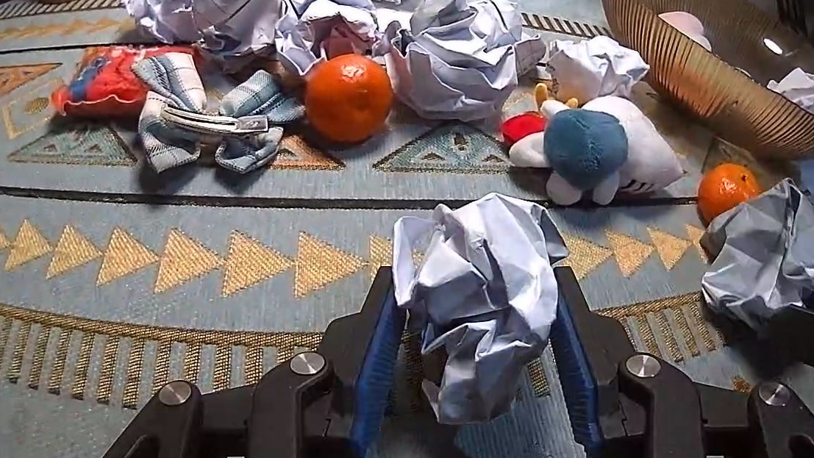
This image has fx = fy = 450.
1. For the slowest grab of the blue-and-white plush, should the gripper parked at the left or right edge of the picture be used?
Left
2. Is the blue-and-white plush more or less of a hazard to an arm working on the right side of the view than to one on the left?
More
